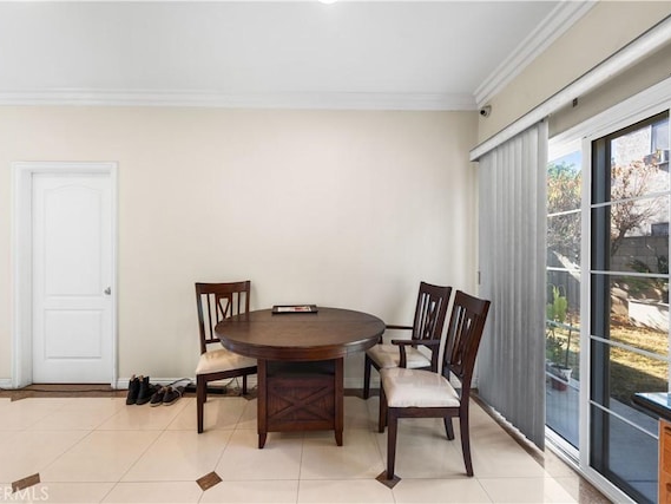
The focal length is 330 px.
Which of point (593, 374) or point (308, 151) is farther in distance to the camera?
point (308, 151)

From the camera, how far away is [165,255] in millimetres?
3017

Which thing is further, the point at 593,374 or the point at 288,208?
the point at 288,208

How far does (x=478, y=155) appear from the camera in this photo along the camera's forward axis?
2.91 metres

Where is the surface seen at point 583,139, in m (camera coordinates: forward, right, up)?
(2.04, 1.51, 0.68)

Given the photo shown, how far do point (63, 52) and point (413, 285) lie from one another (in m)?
3.34

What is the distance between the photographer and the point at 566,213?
238cm

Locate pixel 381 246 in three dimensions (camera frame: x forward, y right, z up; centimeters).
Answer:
(310, 43, 5)

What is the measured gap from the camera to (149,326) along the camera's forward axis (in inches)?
119

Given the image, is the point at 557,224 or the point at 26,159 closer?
the point at 557,224

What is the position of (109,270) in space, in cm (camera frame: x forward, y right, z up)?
(306, -215, -18)

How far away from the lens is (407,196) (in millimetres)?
3106

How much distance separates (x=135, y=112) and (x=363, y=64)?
2.13 m

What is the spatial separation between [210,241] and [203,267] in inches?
9.9

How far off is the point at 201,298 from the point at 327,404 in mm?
1455

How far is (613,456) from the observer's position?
6.19ft

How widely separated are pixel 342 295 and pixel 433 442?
136 cm

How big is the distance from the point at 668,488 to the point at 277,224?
2.74 m

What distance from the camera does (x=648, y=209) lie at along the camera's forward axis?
5.62ft

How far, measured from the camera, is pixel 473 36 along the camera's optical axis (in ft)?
7.25

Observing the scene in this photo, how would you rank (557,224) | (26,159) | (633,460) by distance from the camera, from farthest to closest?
(26,159)
(557,224)
(633,460)

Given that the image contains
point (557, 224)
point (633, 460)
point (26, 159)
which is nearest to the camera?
point (633, 460)

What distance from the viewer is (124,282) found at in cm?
300
